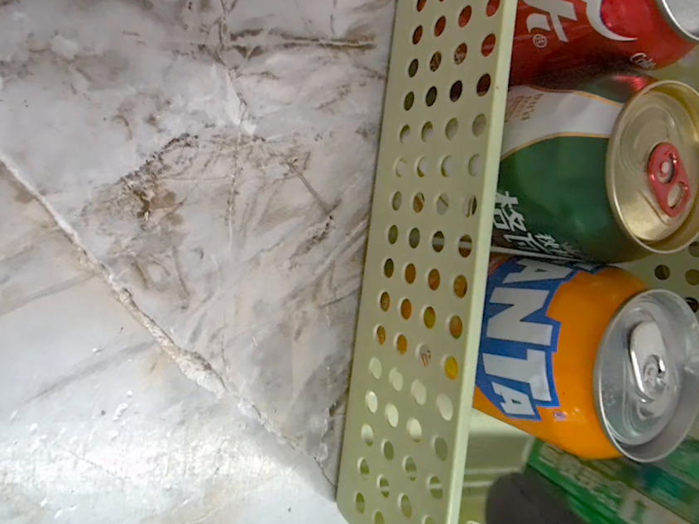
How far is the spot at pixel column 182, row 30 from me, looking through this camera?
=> 224 mm
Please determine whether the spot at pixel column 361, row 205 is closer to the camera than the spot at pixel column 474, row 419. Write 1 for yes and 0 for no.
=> 1
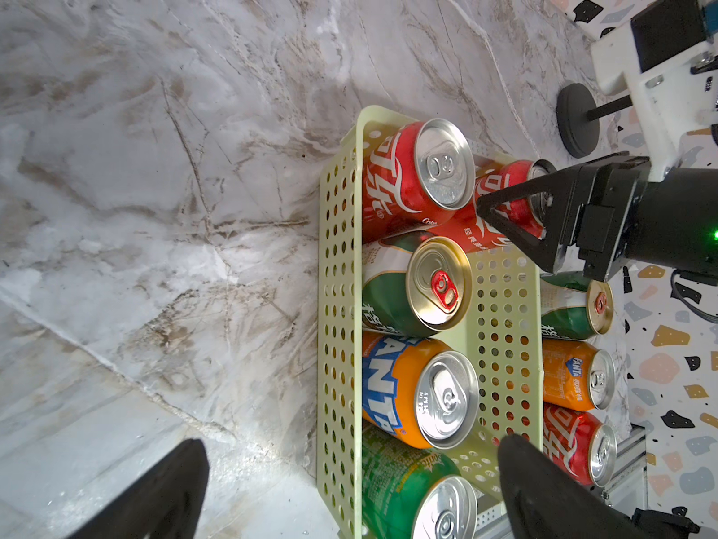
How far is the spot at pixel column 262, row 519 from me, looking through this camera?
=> 228 mm
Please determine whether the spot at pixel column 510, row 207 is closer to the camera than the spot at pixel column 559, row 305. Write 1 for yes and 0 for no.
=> 1
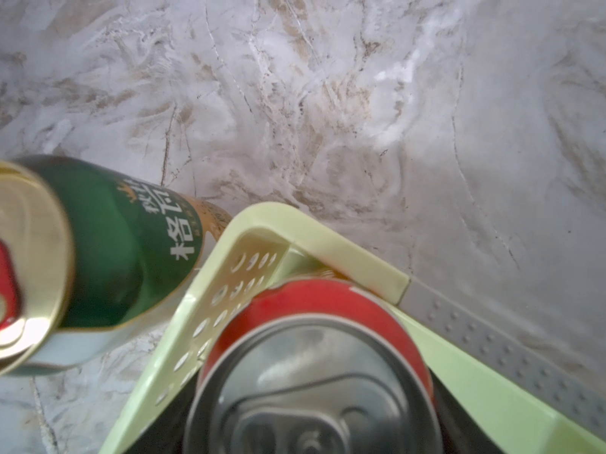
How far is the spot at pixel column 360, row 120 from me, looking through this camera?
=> 174 mm
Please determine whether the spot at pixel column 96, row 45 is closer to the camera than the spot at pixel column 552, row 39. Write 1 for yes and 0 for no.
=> 0
